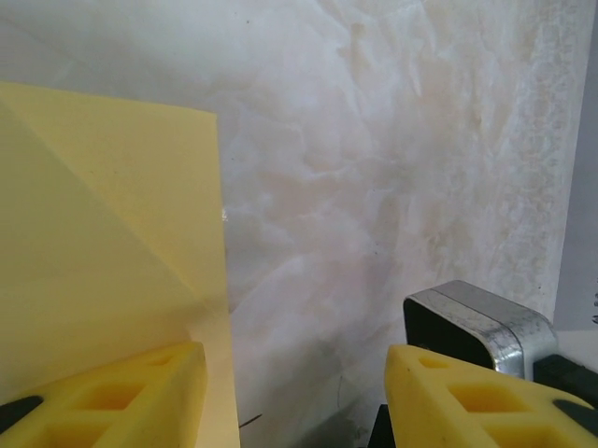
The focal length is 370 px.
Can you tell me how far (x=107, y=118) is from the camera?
75mm

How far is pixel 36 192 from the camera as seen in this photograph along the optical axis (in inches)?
2.62

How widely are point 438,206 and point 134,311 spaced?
171mm

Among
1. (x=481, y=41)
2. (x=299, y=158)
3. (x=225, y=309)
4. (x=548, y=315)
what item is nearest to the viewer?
(x=225, y=309)

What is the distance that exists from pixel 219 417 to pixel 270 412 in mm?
28

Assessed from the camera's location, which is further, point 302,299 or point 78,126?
point 302,299

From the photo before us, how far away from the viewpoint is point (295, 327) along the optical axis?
0.427ft

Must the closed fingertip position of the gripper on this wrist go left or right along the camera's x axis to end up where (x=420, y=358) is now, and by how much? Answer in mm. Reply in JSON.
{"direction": "right", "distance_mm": 27}

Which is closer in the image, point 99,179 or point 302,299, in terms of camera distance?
point 99,179

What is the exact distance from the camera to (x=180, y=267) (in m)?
0.089

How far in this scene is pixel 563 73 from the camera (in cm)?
39.3

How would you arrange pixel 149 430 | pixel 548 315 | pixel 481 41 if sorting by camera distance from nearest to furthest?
1. pixel 149 430
2. pixel 481 41
3. pixel 548 315

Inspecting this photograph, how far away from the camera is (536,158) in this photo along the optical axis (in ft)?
1.147

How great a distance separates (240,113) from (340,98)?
0.046 meters

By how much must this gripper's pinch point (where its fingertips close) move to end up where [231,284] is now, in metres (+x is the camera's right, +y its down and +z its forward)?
(-0.019, -0.018, 0.014)

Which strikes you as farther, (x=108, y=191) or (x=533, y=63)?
(x=533, y=63)

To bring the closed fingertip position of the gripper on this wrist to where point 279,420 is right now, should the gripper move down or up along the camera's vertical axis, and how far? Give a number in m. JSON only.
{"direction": "down", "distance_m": 0.034}

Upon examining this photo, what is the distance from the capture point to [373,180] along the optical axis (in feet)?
0.506

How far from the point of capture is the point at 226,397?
105mm

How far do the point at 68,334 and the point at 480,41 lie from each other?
256 millimetres

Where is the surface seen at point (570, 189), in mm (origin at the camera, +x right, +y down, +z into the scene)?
(382, -53, 501)

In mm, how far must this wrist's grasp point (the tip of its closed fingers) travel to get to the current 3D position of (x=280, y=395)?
43

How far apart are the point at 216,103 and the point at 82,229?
47 mm

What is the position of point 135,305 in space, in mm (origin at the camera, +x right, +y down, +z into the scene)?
(-35, 17, 81)

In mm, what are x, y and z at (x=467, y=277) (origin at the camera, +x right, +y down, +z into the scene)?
(119, 34, 249)

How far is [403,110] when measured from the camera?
0.166 meters
